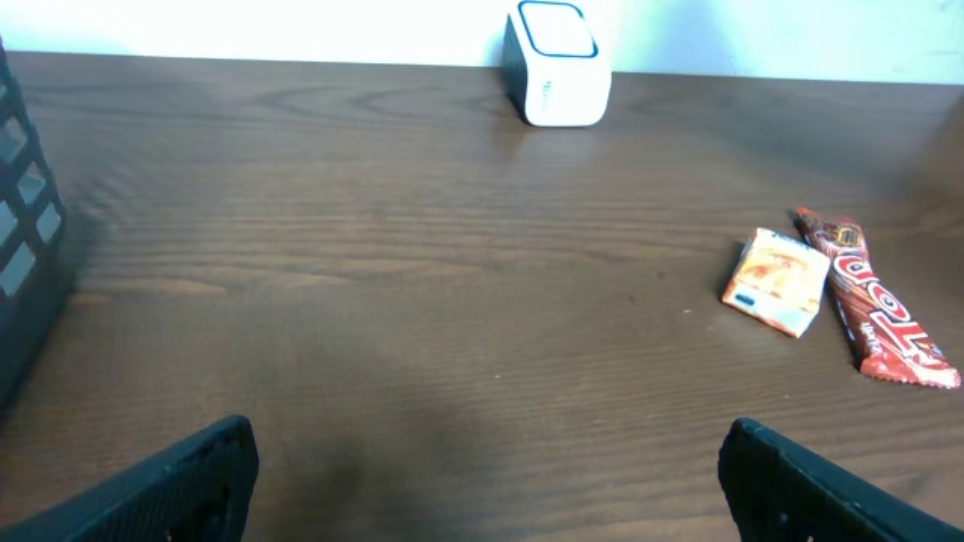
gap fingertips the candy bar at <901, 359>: 33.5 cm
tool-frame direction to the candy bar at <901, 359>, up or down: down
